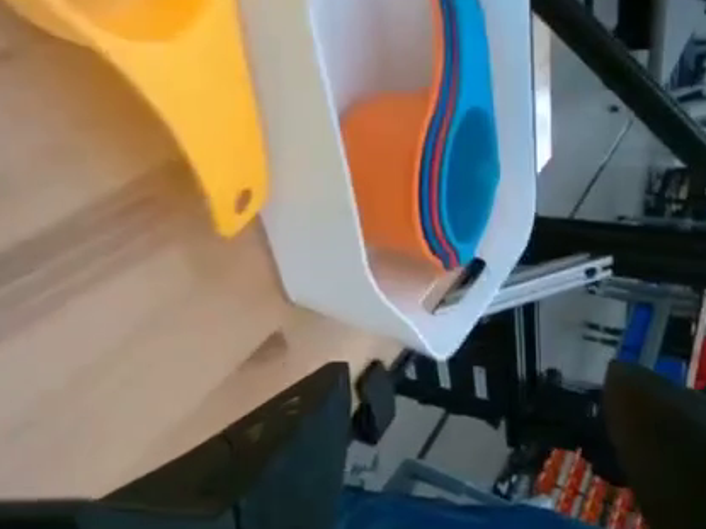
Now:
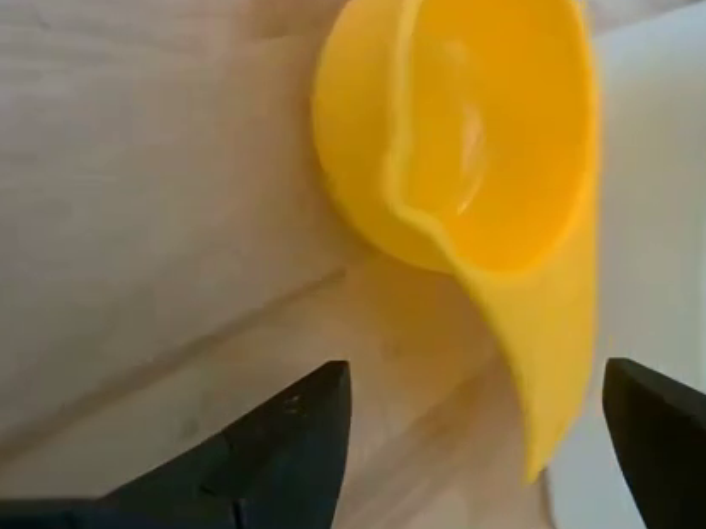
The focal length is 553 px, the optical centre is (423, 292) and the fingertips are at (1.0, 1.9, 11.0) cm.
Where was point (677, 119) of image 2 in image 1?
out of view
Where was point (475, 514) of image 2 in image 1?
[200, 275]
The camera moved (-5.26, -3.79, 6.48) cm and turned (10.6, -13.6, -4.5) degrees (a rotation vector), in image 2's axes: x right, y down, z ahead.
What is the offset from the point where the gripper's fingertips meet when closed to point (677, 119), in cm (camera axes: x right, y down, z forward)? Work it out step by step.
In image 1: out of view, so can't triangulate
Depth by eye ≈ 12.3 cm
Right of the camera = (x - centre x) × depth / focal length = (677 - 423) × 12.3 / 553 = 5.6 cm
Down from the camera = (y - centre y) × depth / focal length = (119 - 292) × 12.3 / 553 = -3.8 cm
From the fingertips = (right, down, depth) - fingertips = (5.6, -3.8, 12.3) - (1.0, 1.9, 11.0) = (4.6, -5.7, 1.3) cm
Between the fingers? no
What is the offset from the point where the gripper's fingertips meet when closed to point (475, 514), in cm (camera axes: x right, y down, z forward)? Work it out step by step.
In image 1: (200, 275)
Lens distortion: small
With the camera's turn undone = (200, 275) rotated by (-10.6, 13.6, 4.5) degrees = (339, 365)
Parallax in y = 365 - 514 = -149 px
Pixels from centre = 365 - 292 = 73 px
Depth = (focal length × move down - pixels from centre × move ahead) / parallax = (553 × (-3.79) - 73 × 6.48) / (-149) = (-2095.87 - 473.04) / (-149) = -2568.91 / (-149) = 17.2 cm
Right of the camera = (x - centre x) × depth / focal length = (475 - 423) × 17.2 / 553 = 1.6 cm
Down from the camera = (y - centre y) × depth / focal length = (514 - 292) × 17.2 / 553 = 6.9 cm
From the fingertips = (right, down, depth) - fingertips = (1.6, 6.9, 17.2) - (1.0, 1.9, 11.0) = (0.6, 5.0, 6.2) cm
Between the fingers? no
